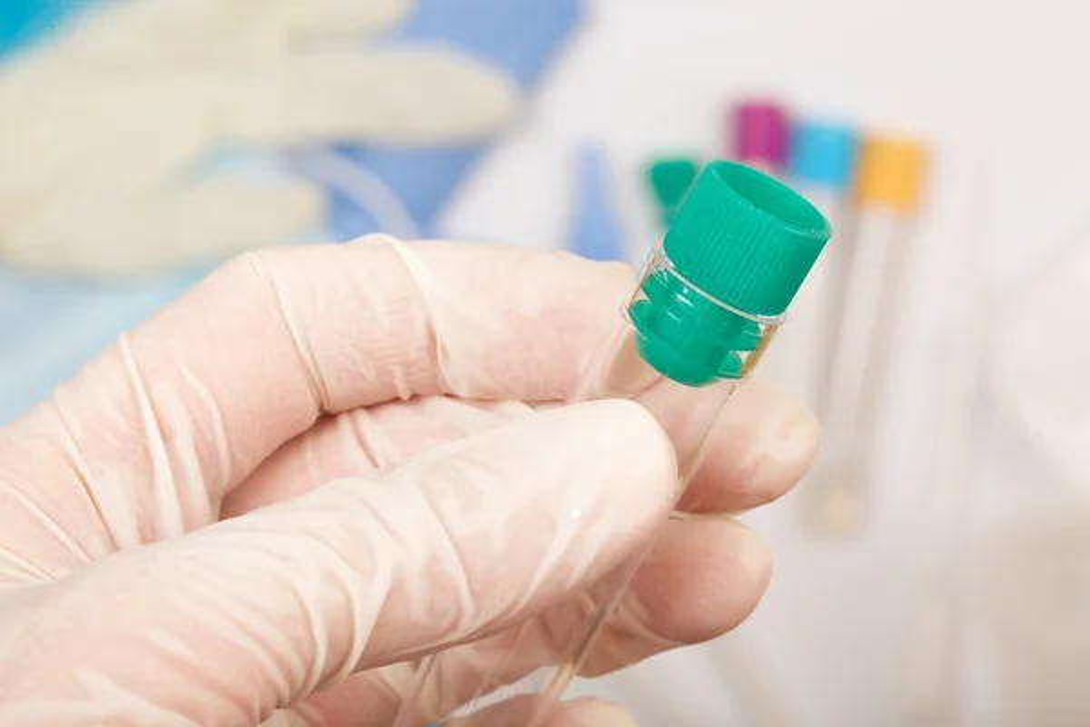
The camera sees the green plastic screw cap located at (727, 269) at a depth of 19.7 cm.
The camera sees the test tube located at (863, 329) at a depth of 36.1 cm.
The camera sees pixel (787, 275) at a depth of 19.7 cm.
